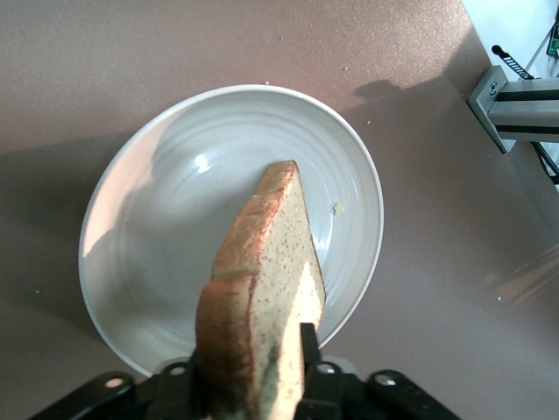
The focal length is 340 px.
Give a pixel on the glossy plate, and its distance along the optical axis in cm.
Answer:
(147, 217), 19.5 cm

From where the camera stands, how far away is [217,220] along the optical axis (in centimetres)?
21.8

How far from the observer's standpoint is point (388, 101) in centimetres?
26.7

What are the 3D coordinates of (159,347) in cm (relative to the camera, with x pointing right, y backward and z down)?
(-7.1, -19.9, 8.1)

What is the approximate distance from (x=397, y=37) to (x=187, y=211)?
202 millimetres

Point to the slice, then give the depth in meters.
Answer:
(271, 288), 0.130 meters

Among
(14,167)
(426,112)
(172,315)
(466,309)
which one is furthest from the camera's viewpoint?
(466,309)

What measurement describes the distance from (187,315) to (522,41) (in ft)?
1.297

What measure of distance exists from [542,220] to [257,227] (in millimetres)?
449

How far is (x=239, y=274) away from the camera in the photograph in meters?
0.117

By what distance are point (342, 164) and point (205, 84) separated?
107 mm

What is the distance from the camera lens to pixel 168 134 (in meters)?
0.186

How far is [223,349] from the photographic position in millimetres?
109

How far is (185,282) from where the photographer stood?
0.216 meters

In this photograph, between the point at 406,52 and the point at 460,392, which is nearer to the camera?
the point at 406,52

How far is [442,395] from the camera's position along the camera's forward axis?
42.1 centimetres

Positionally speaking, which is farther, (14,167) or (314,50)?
(314,50)

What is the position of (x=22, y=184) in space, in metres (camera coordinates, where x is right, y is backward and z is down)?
(-0.133, -0.175, -0.013)

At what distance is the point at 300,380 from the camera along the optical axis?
0.514 ft
